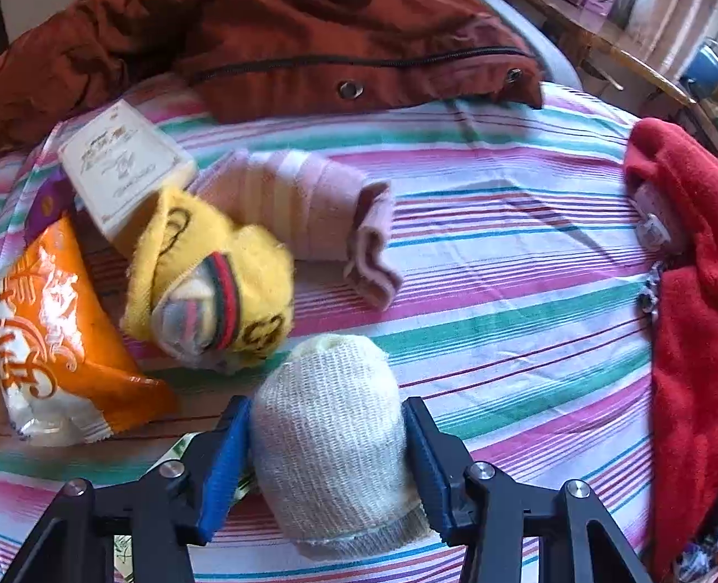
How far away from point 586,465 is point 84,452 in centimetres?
26.2

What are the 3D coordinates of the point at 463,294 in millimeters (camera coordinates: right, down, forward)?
(52, 1, 166)

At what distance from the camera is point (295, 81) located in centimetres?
20.2

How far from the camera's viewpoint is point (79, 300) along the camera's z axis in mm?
109

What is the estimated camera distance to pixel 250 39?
0.190 m

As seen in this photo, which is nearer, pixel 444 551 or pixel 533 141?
pixel 444 551

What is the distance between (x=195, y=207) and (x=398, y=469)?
118 millimetres

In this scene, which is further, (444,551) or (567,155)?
(567,155)

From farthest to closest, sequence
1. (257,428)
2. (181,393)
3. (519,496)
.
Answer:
1. (181,393)
2. (257,428)
3. (519,496)

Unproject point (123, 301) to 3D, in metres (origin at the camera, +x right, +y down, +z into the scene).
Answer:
(-0.122, 0.004, 0.148)

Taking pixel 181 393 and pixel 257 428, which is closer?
pixel 257 428

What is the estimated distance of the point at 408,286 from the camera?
166 millimetres

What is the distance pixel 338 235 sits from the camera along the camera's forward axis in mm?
143

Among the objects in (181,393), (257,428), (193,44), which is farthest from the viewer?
(193,44)

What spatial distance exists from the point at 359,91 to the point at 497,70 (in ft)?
0.344

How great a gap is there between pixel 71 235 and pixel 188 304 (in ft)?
0.301

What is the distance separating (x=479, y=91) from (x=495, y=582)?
0.264 metres

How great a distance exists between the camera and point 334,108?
213mm

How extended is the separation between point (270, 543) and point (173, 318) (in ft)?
0.336

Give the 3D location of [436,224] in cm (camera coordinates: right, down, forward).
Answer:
(4.3, -3.7, 18.2)

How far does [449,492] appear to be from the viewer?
0.067m

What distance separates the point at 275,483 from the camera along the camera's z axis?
0.089 meters

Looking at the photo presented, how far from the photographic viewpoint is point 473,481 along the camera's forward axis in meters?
0.069
